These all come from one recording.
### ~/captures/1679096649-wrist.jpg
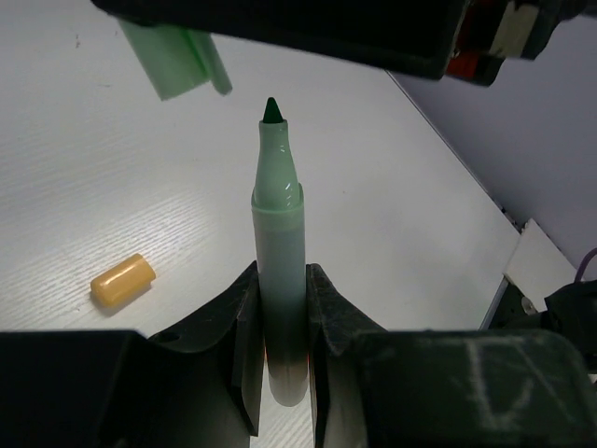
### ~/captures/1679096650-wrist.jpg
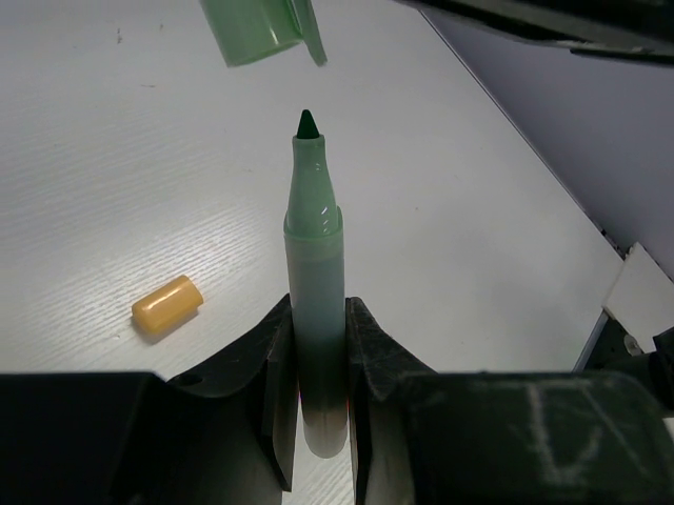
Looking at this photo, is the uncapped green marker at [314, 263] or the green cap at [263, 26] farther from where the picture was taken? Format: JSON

{"value": "uncapped green marker"}

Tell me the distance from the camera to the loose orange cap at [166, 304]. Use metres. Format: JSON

{"value_m": 0.261}

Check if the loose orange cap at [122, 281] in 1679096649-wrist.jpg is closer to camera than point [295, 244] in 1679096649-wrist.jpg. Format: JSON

{"value": false}

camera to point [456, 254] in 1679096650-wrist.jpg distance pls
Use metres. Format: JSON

{"value_m": 0.433}

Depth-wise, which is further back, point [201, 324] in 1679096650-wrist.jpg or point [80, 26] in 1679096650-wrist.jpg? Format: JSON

{"value": "point [80, 26] in 1679096650-wrist.jpg"}

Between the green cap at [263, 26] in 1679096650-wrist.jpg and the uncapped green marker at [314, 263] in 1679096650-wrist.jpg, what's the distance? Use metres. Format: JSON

{"value_m": 0.053}

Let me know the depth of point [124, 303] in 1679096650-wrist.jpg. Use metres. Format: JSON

{"value_m": 0.264}

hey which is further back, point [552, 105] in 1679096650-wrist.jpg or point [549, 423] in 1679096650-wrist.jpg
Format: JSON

{"value": "point [552, 105] in 1679096650-wrist.jpg"}

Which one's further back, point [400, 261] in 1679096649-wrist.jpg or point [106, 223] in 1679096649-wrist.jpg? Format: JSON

{"value": "point [400, 261] in 1679096649-wrist.jpg"}

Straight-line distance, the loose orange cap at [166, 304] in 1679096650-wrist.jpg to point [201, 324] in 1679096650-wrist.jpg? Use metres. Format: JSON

{"value_m": 0.030}

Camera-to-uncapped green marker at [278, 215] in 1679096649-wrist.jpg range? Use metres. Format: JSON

{"value_m": 0.096}

